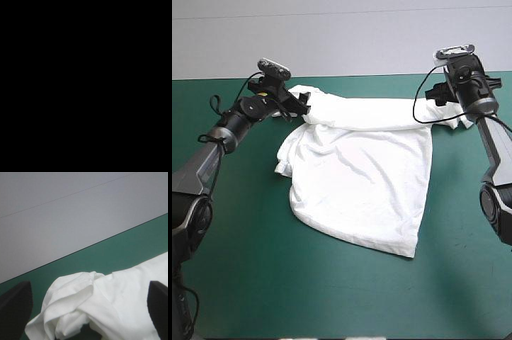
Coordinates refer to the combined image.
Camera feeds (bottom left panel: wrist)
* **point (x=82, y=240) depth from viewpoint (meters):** 0.434
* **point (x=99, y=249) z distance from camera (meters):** 0.422
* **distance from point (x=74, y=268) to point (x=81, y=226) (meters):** 0.123
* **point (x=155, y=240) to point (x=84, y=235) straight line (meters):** 0.176
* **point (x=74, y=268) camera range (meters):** 0.395
